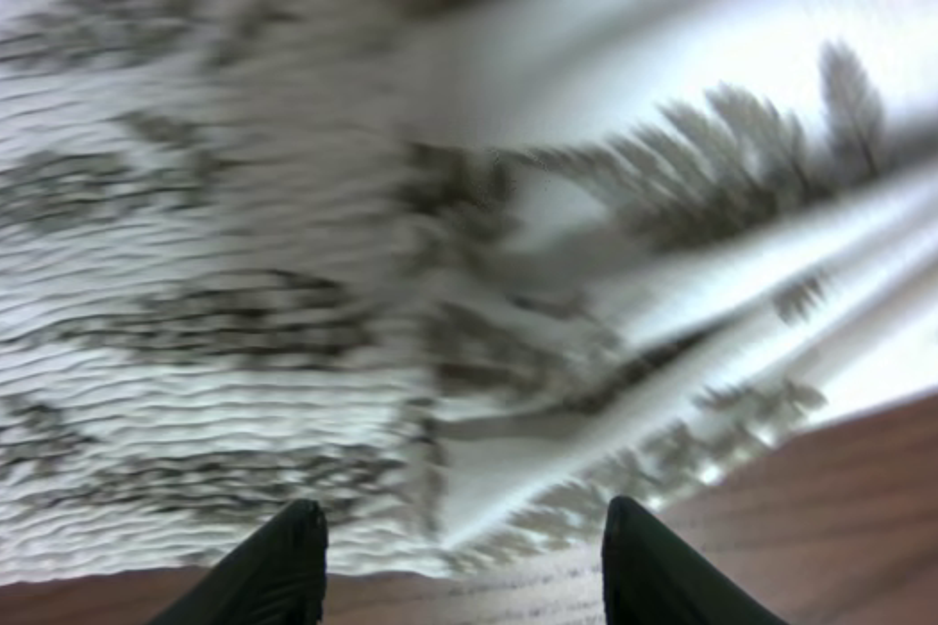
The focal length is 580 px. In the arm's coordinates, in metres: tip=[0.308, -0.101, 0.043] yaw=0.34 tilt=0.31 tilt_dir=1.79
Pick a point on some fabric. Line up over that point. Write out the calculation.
Fabric: pixel (406, 261)
Going straight down, the gripper lands at: (441, 429)
Gap right in the image ≈ -0.009 m
Gap up in the image ≈ 0.041 m
Image right, in the arm's axes = (cos(yaw), sin(yaw)) = (cos(0.34), sin(0.34)) = (0.943, 0.333)
Image up, in the arm's axes = (-sin(yaw), cos(yaw)) = (-0.333, 0.943)
Move = gap right × image right + gap up × image up = -0.009 × (0.943, 0.333) + 0.041 × (-0.333, 0.943) = (-0.022, 0.036) m
Target = tip + move = (0.308, -0.101) + (-0.022, 0.036) = (0.286, -0.065) m
Length of the move = √((-0.022)² + 0.036²) = 0.042 m
Lined up already (within 0.02 m)? 0.042 ≥ 0.02, so no
